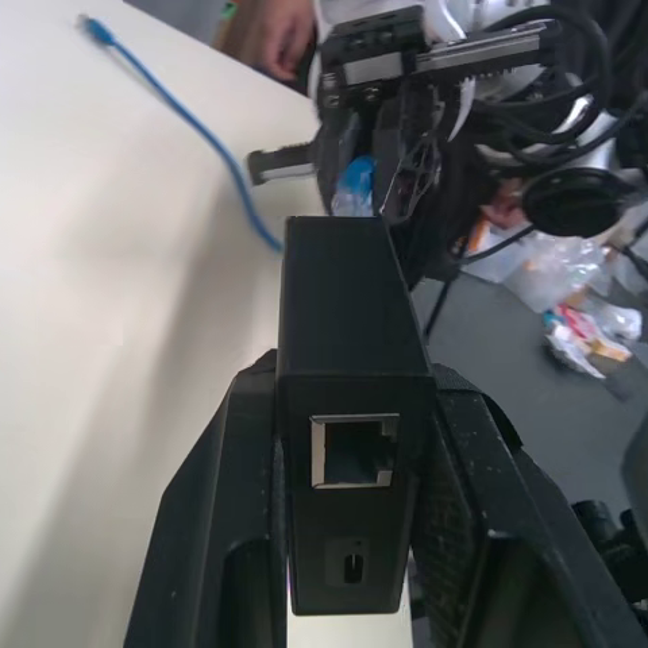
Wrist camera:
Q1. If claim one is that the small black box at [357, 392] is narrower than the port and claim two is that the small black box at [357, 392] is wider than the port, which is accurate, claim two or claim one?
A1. claim two

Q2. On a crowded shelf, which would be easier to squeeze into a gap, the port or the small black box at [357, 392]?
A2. the port

